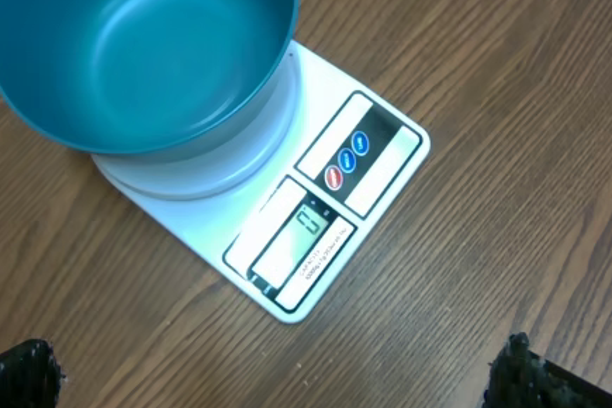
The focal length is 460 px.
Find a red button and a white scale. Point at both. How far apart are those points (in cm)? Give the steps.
Red button: pixel (332, 173), depth ≈ 28.8 cm
White scale: pixel (273, 203), depth ≈ 28.4 cm
Offset across the image ≈ 4.1 cm
Depth offset = 28.8 - 28.4 = 0.4 cm
Total distance = sqrt(offset across the image^2 + depth offset^2) = sqrt(4.1^2 + 0.4^2) = 4.1 cm
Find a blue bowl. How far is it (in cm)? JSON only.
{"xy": [139, 37], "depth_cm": 29.5}
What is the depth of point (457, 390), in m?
0.27
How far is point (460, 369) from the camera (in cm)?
27.1
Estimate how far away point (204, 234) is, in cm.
28.2
